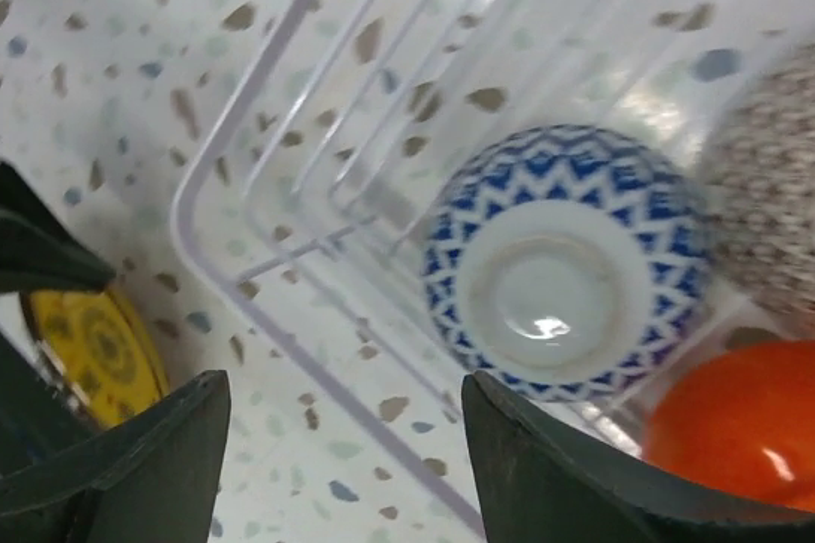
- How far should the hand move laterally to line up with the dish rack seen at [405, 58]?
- right: 2.8 centimeters
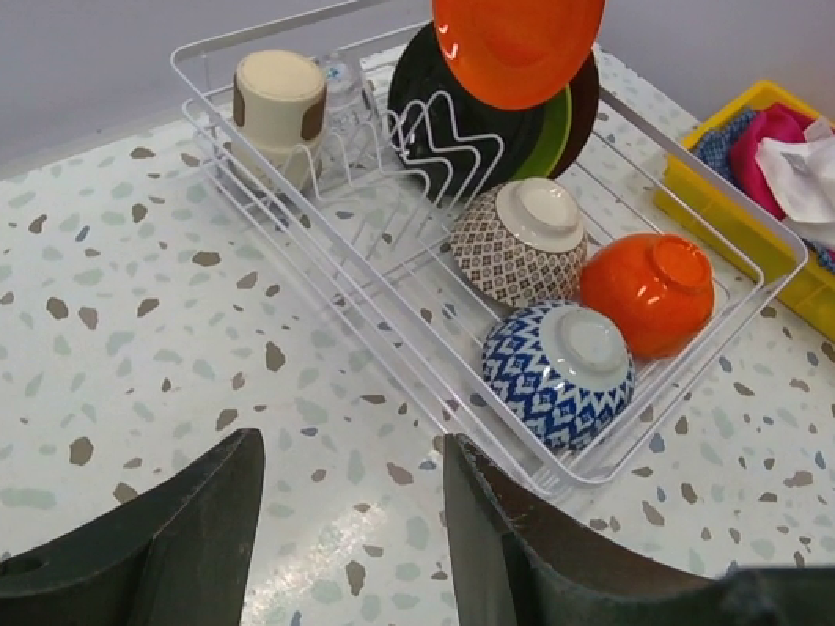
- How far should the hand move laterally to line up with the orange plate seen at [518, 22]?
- right: 10.0 centimeters
